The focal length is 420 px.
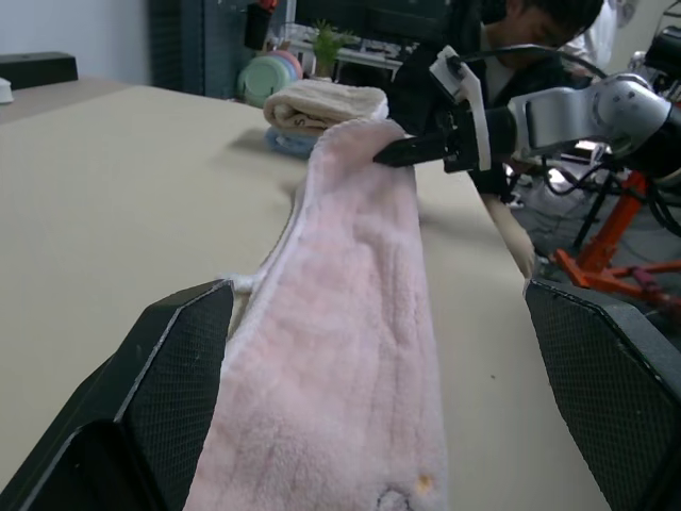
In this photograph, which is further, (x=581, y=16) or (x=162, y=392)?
(x=581, y=16)

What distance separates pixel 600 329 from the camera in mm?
72

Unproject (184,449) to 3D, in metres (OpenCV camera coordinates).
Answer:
(-0.027, 0.032, 0.071)

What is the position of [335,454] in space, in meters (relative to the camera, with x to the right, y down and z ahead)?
(-0.003, 0.086, 0.185)

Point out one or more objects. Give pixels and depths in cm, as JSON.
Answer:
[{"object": "towel", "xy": [341, 350], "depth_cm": 24.1}]

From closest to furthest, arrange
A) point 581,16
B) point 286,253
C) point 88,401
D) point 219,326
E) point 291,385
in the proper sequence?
1. point 88,401
2. point 219,326
3. point 291,385
4. point 286,253
5. point 581,16

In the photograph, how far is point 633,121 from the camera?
37.3cm

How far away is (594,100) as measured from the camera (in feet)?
1.237

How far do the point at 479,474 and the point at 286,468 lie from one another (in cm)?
9.1

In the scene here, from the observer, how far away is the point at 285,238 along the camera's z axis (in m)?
0.350

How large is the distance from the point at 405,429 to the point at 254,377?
8.0 centimetres

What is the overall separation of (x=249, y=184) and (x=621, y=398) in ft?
1.409

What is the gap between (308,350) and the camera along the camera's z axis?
0.235 metres

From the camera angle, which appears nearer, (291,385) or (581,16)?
(291,385)

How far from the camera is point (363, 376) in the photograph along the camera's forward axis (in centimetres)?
23.2

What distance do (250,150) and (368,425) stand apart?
1.465 feet

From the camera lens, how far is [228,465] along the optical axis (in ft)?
0.563

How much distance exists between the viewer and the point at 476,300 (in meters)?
0.327
